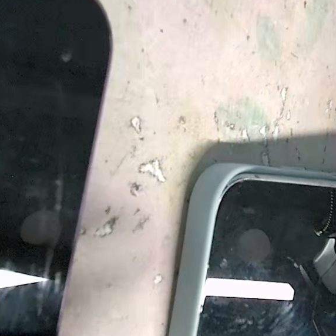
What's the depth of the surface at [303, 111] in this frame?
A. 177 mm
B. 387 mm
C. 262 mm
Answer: A.
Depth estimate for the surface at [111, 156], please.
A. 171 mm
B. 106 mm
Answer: B.
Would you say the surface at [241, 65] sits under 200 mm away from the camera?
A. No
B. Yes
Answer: B.
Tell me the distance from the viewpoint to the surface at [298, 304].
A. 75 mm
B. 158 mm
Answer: B.
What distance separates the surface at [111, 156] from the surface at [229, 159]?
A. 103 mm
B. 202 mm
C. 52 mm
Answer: C.
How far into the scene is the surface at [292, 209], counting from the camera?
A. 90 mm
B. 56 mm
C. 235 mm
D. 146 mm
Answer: D.
